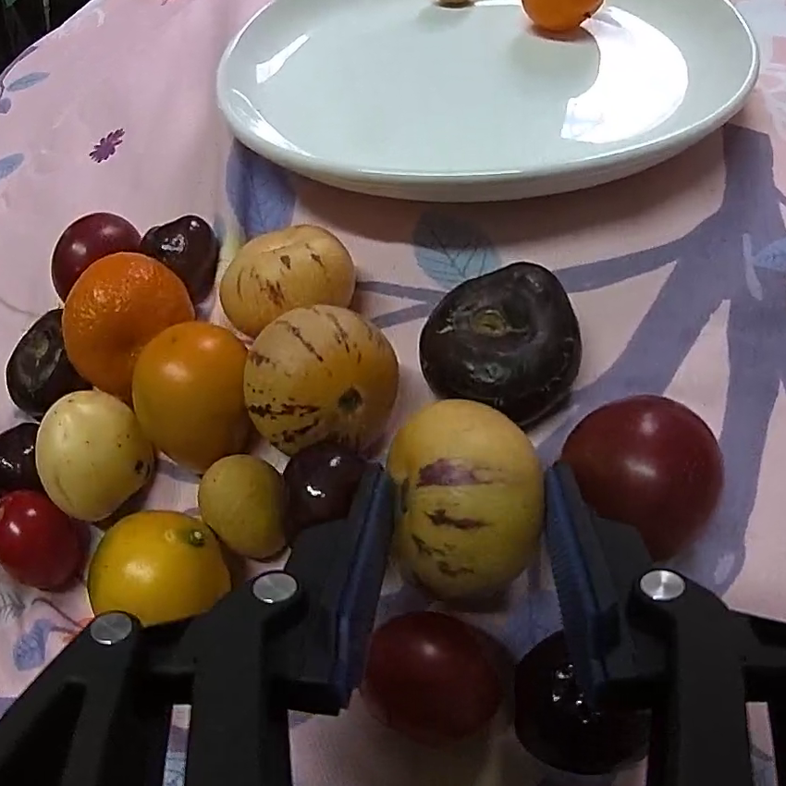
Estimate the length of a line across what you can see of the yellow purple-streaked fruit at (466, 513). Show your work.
True span ≈ 4.4 cm
Edges: (461, 399), (470, 601)
Apparent span = √((470 − 461)² + (601 − 399)²) = 202 px
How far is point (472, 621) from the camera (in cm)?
12.9
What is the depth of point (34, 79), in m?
0.342
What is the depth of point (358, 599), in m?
0.080
